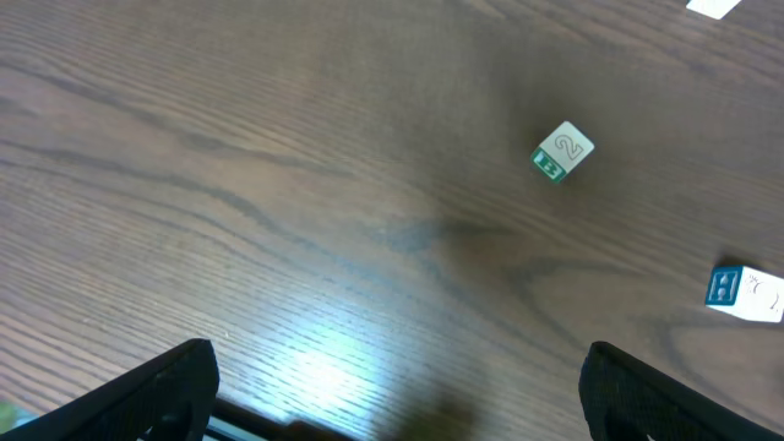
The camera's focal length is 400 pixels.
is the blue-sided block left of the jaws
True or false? false
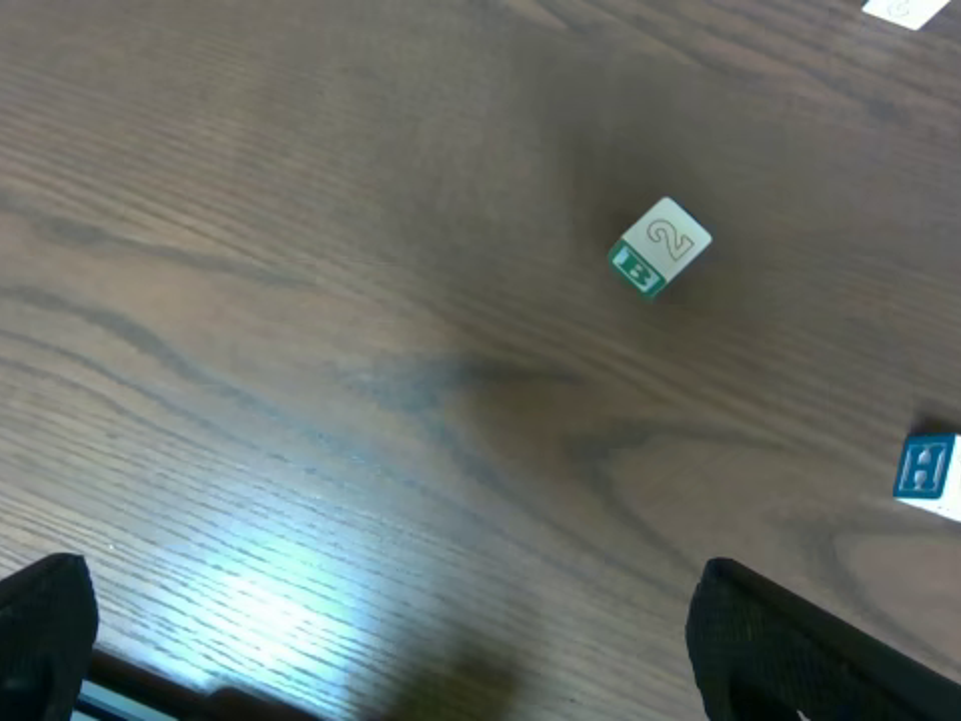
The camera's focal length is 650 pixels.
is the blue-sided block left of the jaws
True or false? false
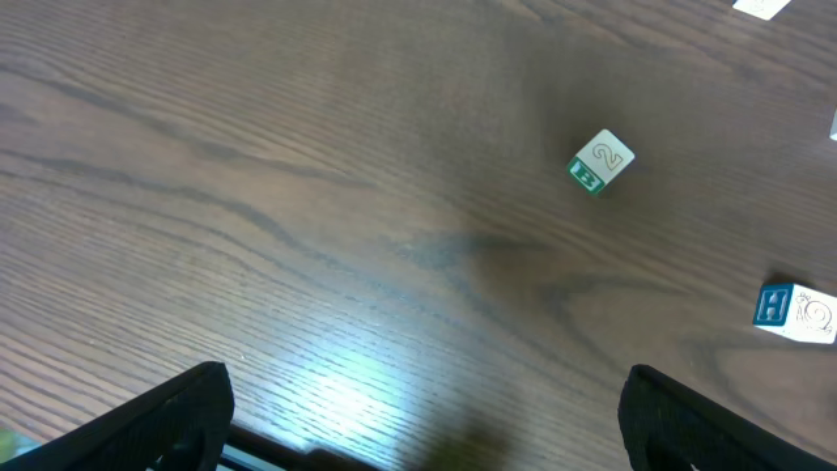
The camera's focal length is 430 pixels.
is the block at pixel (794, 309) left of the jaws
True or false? false
